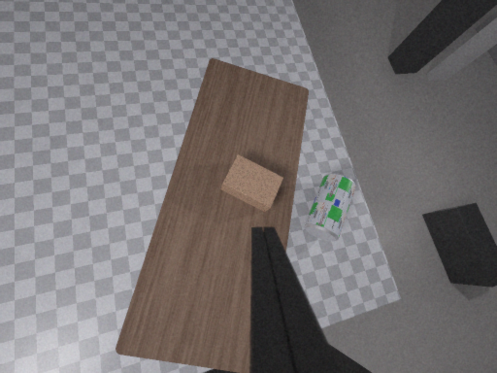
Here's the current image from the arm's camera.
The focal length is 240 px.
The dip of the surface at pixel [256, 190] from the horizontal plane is 0°.
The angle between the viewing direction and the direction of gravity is 20°.
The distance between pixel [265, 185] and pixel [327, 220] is 0.129 m.
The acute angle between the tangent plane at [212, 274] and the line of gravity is 90°.
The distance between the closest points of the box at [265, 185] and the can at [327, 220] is 0.076 m.
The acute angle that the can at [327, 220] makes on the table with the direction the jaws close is 62°.
